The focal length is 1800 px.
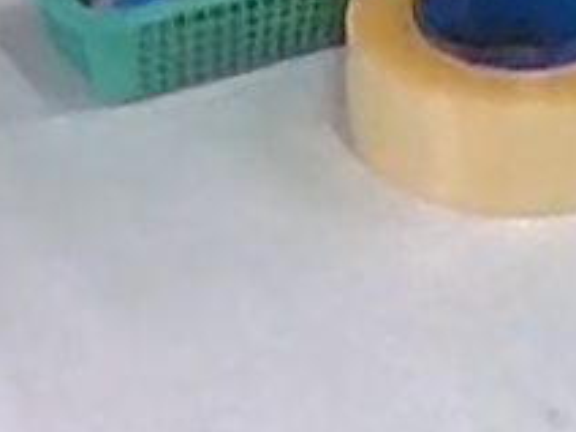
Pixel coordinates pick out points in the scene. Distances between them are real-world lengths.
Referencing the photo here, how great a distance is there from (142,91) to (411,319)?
166 mm

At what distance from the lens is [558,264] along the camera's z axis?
0.643m

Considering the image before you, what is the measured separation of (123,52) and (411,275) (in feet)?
0.456

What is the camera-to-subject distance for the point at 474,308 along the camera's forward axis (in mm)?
619

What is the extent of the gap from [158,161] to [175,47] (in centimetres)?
4.9

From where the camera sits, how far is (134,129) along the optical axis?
703mm

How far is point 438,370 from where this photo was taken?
0.587 meters

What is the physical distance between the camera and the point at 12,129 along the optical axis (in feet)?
2.368

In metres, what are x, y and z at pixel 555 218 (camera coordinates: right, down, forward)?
(0.099, 0.001, 0.662)

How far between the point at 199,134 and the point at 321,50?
0.061 meters

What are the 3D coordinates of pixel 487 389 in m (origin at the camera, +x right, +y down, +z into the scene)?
(0.065, 0.056, 0.581)

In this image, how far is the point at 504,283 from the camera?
0.634m

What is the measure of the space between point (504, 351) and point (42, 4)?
0.222m

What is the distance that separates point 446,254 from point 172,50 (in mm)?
131

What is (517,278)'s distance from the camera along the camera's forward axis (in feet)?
2.092

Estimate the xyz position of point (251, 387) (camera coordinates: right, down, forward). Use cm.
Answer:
(-1.2, 5.6, 59.2)

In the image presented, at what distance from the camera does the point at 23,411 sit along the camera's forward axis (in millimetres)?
594

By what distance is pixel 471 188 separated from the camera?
664 mm
